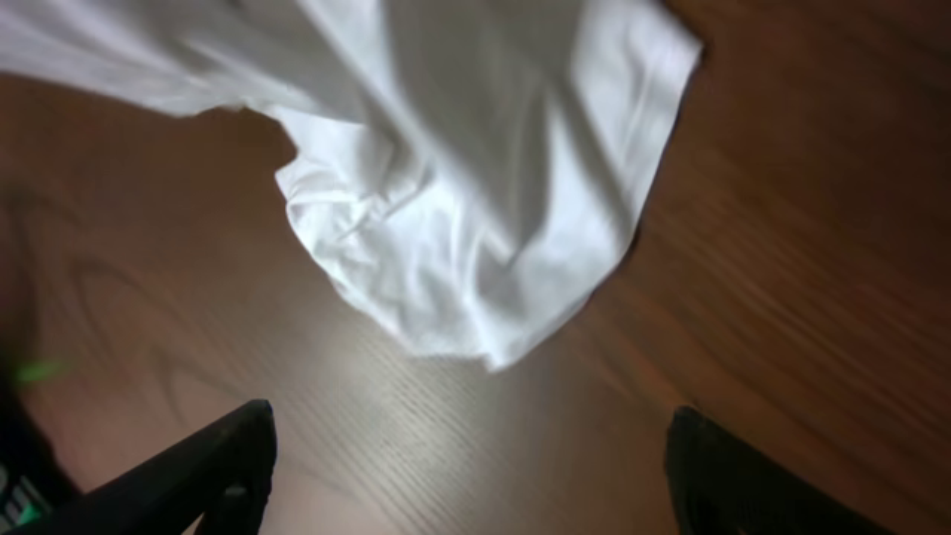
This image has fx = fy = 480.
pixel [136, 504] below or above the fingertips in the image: below
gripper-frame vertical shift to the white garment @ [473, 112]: up by 4 centimeters
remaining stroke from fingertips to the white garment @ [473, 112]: 21 centimeters
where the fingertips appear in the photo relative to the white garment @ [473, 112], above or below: below
